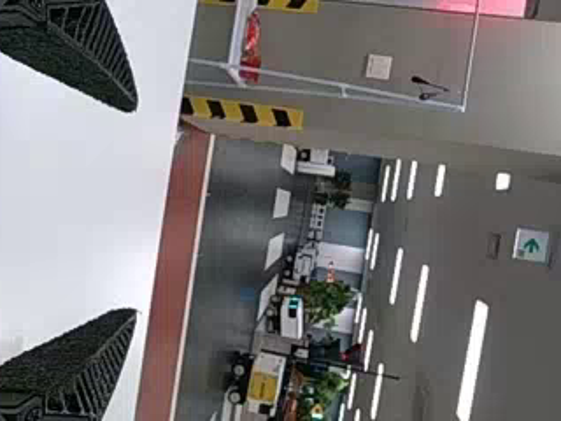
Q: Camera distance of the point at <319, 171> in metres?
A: The depth is 9.09 m.
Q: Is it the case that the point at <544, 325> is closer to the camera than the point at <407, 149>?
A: No
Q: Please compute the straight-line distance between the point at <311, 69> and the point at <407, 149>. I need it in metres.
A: It comes to 0.77 m.
